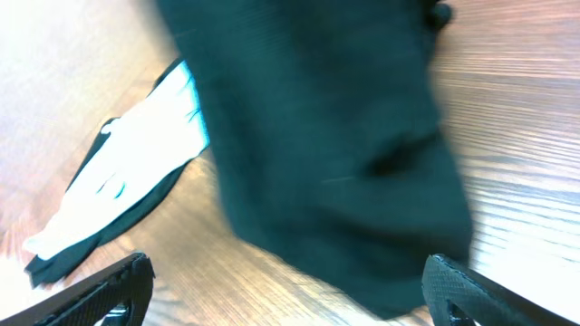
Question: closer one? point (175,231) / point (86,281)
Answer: Point (86,281)

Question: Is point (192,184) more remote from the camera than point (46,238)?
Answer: No

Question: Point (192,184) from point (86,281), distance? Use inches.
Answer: Approximately 15.1 inches

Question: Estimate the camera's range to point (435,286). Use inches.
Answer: Approximately 3.5 inches

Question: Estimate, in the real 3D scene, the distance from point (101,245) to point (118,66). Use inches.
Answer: Approximately 19.5 inches

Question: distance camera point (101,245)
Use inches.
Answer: Approximately 18.5 inches

